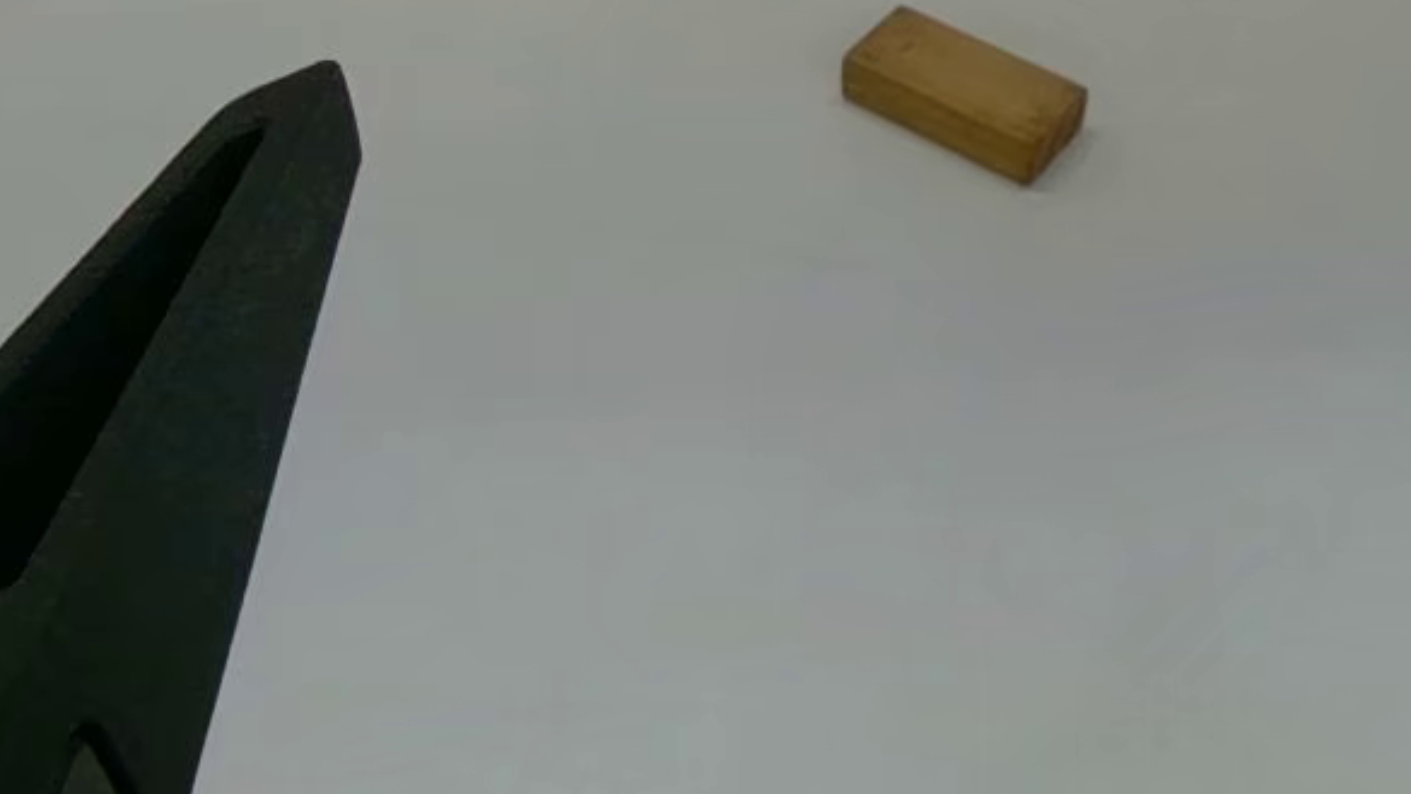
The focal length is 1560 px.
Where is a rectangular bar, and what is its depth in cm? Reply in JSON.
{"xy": [963, 92], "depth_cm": 40.0}
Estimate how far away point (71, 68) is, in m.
0.430
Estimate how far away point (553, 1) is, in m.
0.453
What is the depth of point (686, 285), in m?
0.373
